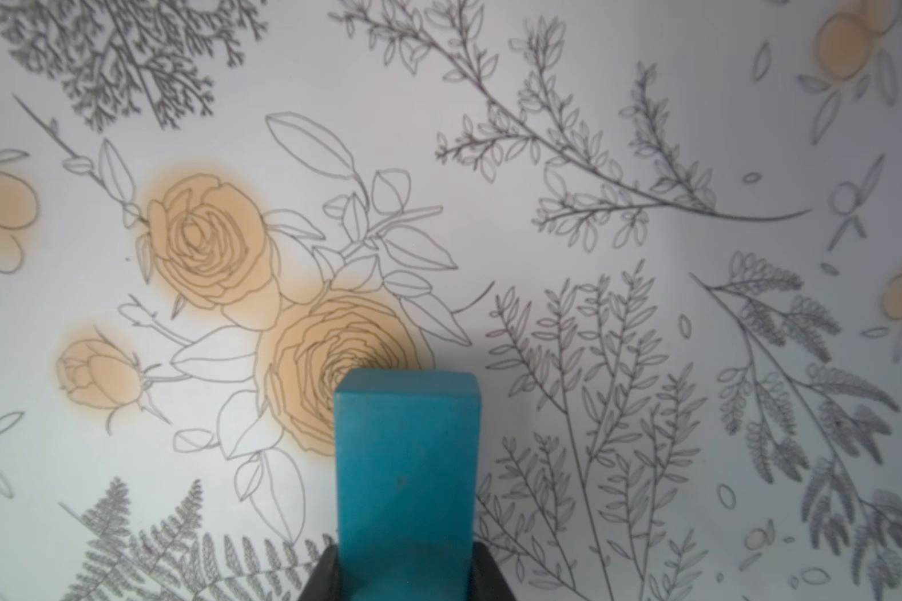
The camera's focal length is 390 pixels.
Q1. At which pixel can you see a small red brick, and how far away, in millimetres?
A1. Small red brick not found

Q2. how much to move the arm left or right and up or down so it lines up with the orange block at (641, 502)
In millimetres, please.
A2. Not visible

